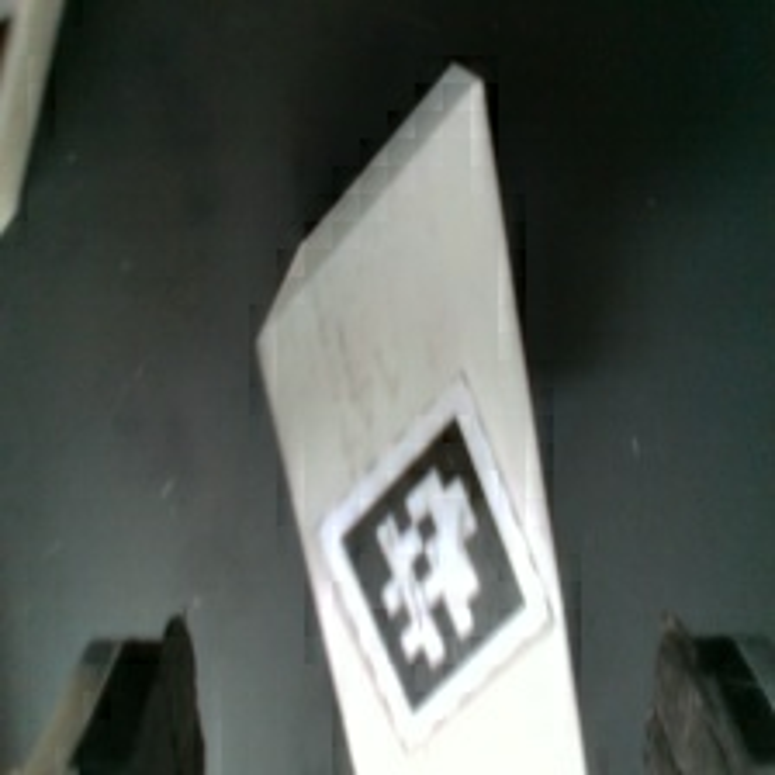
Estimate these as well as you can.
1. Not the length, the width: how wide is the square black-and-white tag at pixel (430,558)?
0.026 meters
